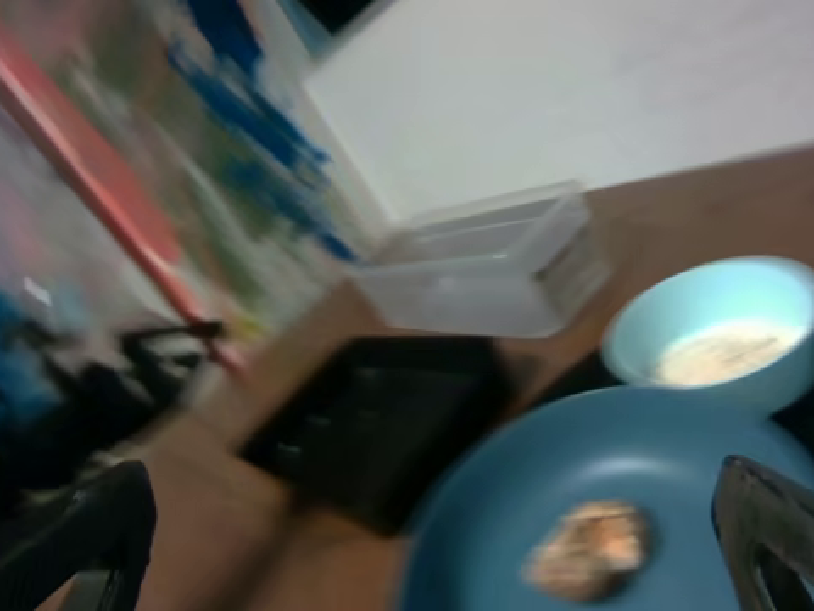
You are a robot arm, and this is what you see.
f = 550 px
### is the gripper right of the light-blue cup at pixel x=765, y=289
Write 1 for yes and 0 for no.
0

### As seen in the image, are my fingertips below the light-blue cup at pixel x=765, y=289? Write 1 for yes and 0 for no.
1

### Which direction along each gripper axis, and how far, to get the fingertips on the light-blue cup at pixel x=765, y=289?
0.206 m right, 0.063 m down, 0.245 m forward

